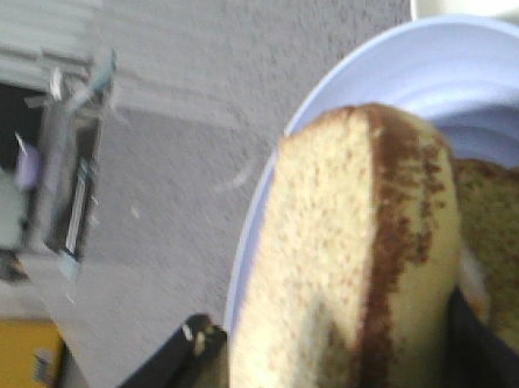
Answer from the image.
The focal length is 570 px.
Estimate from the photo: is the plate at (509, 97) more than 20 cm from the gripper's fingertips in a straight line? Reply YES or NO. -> NO
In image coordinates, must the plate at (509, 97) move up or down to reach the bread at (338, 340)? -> down
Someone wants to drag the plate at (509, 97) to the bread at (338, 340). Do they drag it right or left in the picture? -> left
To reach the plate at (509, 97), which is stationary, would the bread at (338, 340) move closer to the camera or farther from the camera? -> farther
